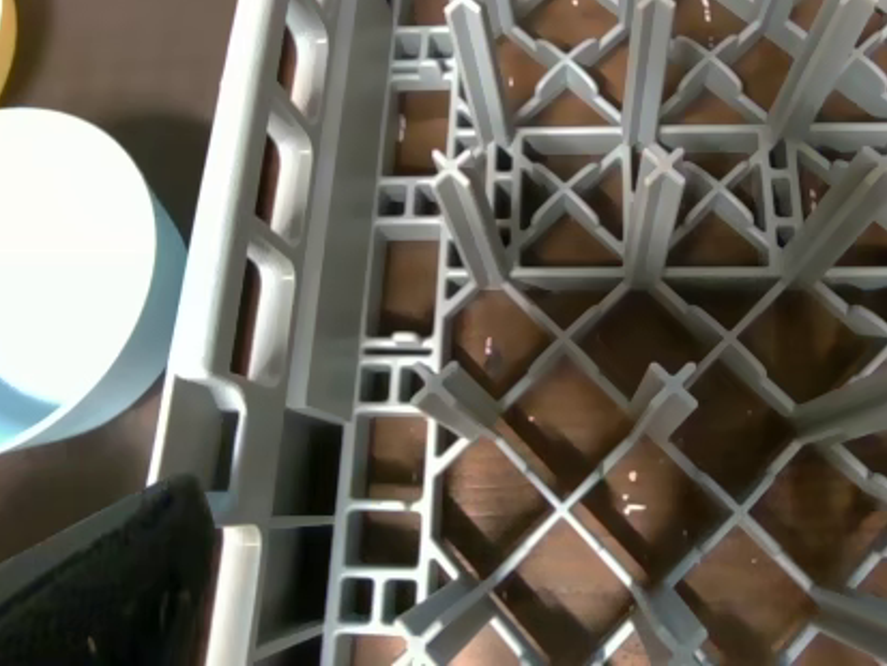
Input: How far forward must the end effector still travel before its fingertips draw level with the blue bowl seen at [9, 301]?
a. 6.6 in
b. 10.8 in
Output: a.
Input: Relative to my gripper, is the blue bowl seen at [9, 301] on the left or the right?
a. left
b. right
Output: a.
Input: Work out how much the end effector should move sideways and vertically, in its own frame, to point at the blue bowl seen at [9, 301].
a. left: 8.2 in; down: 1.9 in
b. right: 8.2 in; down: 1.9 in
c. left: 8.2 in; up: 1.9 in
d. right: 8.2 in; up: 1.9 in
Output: a.
